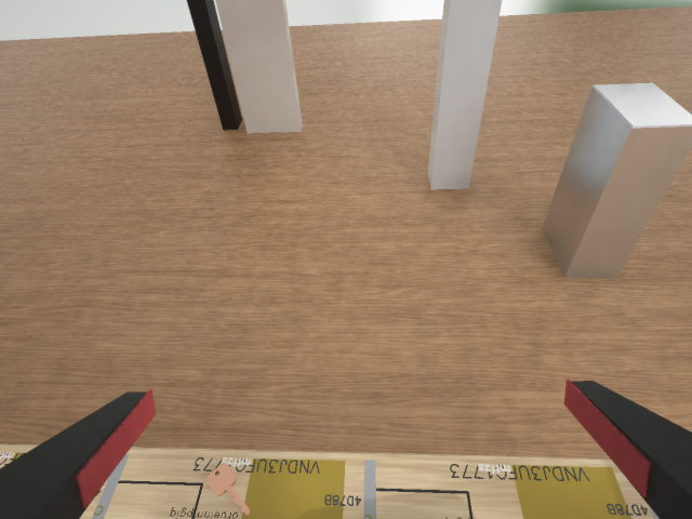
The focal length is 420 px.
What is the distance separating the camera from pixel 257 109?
241.8 centimetres

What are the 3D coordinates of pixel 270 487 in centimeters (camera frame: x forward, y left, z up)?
(39.6, 7.1, -21.5)

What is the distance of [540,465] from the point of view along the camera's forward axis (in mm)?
396

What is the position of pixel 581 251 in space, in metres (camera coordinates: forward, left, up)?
(1.460, -0.822, 0.028)

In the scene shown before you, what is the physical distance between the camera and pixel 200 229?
6.208 ft

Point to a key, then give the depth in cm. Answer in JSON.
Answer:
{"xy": [226, 484], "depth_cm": 39.6}

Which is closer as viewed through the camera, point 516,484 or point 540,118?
point 516,484

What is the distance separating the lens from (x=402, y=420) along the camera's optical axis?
1210 millimetres

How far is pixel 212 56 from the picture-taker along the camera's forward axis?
7.471ft

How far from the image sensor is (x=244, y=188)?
2109 millimetres

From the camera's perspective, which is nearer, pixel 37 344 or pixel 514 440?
pixel 514 440

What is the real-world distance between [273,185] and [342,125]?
2.283 ft

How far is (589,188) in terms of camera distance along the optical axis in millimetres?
1366

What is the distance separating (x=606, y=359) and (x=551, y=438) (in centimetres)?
34.7

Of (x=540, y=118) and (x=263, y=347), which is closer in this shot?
(x=263, y=347)

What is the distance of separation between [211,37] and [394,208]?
1.353m

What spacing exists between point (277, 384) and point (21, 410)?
2.621ft

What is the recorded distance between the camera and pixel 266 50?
218.8 cm
